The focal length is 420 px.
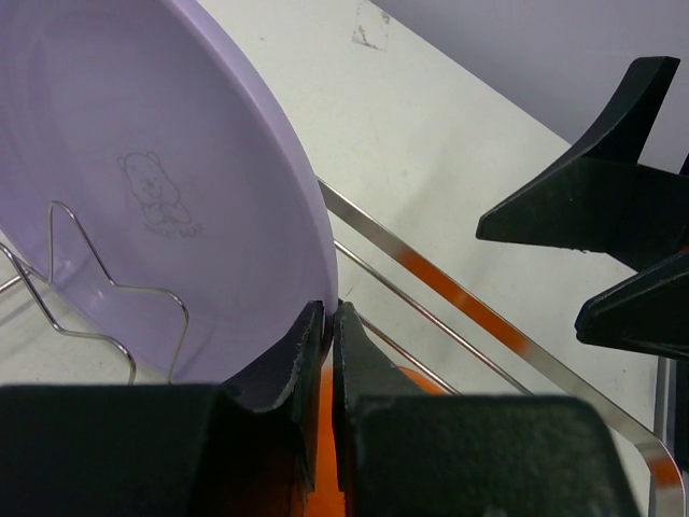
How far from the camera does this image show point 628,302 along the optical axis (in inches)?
5.07

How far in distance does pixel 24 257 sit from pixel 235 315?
4.94 inches

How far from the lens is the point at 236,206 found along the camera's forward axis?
0.16 meters

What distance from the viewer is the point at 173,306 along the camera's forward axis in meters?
0.21

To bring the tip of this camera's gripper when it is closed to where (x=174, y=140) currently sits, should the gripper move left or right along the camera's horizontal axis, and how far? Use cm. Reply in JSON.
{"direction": "left", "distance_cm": 5.7}

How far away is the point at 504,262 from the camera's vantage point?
0.39 metres

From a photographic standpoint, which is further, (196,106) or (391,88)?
(391,88)

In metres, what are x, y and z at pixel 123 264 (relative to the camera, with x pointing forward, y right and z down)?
(0.216, -0.118, 0.001)

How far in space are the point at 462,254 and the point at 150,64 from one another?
0.30m

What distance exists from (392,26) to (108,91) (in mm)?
490

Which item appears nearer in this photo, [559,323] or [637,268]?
[637,268]

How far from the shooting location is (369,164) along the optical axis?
1.298 ft

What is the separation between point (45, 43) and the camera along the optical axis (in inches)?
5.88

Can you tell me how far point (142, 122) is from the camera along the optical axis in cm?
15.6

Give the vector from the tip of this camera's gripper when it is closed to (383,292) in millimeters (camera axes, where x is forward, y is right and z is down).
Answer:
(178, 33, -1)

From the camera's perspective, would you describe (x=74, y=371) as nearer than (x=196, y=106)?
No

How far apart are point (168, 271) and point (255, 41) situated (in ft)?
1.07

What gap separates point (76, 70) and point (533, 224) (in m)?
0.21

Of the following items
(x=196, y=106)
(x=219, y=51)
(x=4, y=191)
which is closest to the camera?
(x=219, y=51)

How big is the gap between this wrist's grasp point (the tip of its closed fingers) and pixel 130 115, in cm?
10.9

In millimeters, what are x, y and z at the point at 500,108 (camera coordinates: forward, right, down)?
(536, 191, -197)

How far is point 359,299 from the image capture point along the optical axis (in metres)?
0.32

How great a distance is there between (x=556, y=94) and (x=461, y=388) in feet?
1.50

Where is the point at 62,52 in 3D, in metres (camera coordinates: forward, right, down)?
(0.150, -0.104, -0.076)

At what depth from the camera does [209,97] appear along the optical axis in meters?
0.13

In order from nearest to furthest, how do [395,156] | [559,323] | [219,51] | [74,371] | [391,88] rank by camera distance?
1. [219,51]
2. [74,371]
3. [559,323]
4. [395,156]
5. [391,88]

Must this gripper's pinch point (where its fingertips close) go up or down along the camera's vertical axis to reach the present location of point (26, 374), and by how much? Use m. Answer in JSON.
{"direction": "down", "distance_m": 0.035}
